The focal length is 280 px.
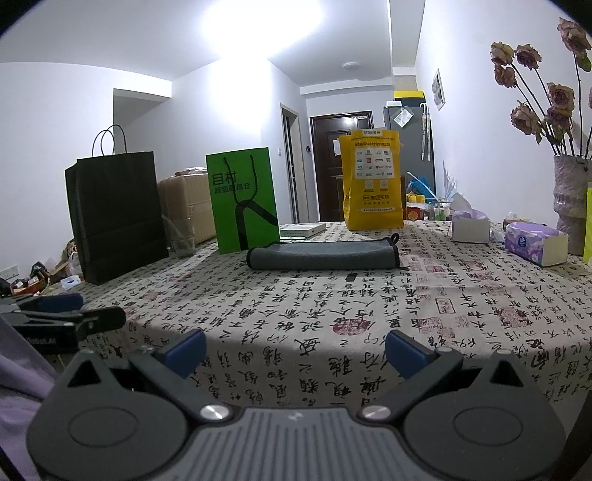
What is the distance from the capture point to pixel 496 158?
1.063 metres

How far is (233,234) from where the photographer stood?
718 millimetres

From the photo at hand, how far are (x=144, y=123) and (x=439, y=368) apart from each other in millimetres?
4547

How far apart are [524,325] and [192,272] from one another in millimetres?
616

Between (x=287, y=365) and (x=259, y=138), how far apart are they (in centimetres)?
316.2

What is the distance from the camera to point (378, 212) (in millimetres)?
799

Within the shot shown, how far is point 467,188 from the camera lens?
1659mm

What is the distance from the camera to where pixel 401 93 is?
9.402ft

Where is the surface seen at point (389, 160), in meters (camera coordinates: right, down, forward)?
(0.272, -0.315, 0.741)

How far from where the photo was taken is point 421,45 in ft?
6.832

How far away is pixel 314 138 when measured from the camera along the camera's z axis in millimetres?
4820

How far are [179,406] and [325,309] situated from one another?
0.310 meters

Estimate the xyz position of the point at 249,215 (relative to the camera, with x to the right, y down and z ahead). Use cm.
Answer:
(-12.7, -13.4, 71.6)

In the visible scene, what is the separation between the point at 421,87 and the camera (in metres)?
2.726

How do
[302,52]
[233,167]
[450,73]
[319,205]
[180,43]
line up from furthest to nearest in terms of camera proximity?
[319,205] → [302,52] → [180,43] → [450,73] → [233,167]

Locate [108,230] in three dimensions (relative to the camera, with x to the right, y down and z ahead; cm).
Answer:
(-48.3, -9.1, 57.8)

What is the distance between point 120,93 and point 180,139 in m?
1.117

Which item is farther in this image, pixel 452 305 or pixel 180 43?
pixel 180 43

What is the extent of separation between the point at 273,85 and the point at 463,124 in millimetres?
2810

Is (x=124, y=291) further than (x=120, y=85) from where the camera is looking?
No

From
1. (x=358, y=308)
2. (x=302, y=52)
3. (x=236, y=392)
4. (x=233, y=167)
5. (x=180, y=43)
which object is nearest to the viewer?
(x=236, y=392)

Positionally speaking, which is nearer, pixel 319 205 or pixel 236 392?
pixel 236 392

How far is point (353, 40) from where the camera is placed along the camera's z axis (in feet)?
8.448
